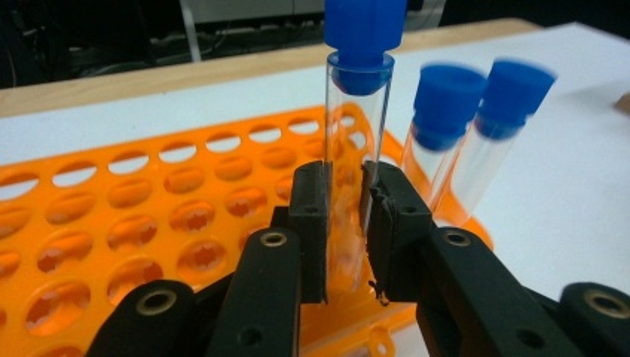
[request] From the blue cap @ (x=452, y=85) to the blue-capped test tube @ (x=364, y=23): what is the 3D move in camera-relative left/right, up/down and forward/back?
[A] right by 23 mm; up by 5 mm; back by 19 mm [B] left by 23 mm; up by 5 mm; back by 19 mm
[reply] [B]
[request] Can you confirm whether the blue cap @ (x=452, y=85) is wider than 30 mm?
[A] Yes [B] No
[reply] [B]
